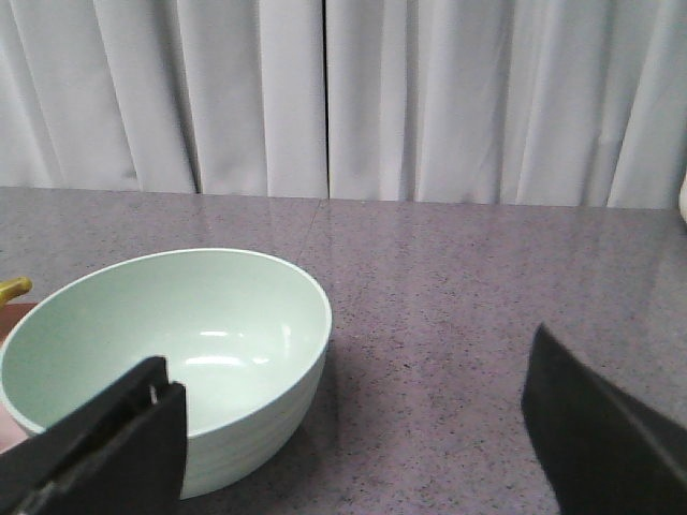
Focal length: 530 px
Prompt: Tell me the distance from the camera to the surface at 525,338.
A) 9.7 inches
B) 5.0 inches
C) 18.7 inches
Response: C

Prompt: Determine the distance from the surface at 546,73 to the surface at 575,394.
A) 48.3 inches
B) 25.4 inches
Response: B

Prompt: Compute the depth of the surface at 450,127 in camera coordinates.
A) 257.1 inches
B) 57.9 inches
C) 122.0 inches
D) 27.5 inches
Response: D

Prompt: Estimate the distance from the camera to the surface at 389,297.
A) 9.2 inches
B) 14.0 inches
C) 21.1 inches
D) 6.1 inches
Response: C

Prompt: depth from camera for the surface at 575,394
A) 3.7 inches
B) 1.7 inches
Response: A

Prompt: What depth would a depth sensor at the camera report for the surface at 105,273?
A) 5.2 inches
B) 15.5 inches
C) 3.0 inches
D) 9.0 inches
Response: B

